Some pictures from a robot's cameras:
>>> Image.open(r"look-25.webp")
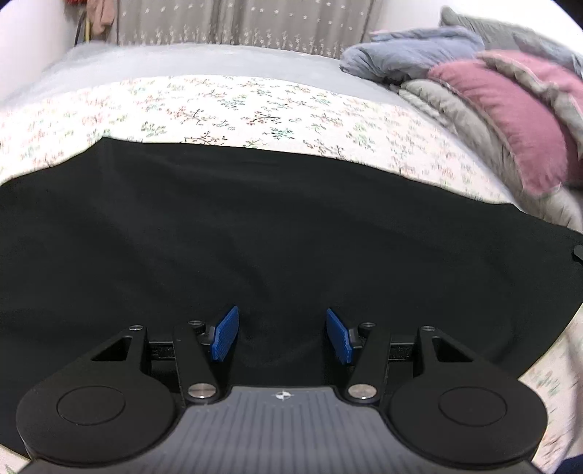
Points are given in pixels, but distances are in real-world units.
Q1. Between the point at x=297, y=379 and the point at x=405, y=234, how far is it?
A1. Approx. 144 mm.

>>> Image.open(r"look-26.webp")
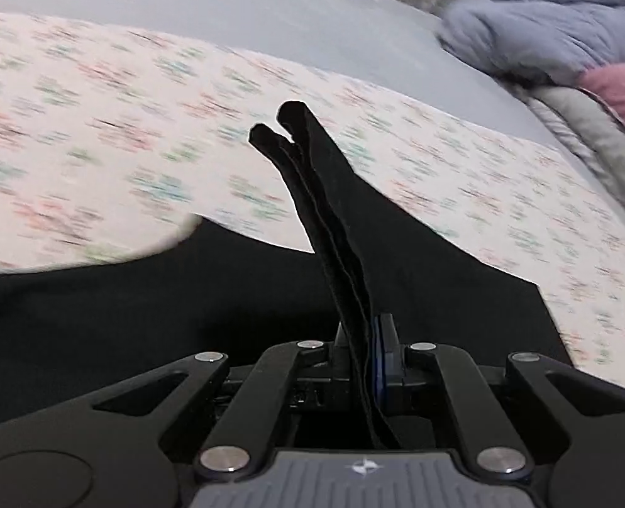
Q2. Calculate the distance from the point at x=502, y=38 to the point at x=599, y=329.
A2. Approx. 805 mm.

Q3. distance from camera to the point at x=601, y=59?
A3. Approx. 893 mm.

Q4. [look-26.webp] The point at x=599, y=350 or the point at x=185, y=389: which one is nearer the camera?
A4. The point at x=185, y=389.

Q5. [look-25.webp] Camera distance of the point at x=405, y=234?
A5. Approx. 208 mm.

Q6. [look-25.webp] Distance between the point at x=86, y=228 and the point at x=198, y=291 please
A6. Approx. 95 mm.

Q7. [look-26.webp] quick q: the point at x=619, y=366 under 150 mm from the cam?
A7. Nope.

